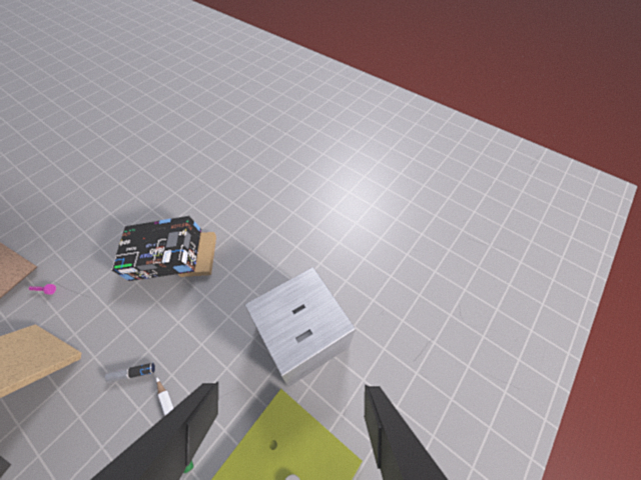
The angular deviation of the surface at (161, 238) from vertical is 80°.
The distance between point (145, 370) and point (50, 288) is 164 mm.
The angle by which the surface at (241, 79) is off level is 0°.
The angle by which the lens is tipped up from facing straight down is 32°.
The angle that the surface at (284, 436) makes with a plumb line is 90°.
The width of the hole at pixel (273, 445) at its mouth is 8 mm.
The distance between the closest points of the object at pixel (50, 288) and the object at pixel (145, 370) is 130 mm.
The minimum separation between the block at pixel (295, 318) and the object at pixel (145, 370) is 108 mm.
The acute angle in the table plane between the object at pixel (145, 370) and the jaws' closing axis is 13°.
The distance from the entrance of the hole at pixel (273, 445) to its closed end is 3 mm.
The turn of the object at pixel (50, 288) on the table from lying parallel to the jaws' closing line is 2°.
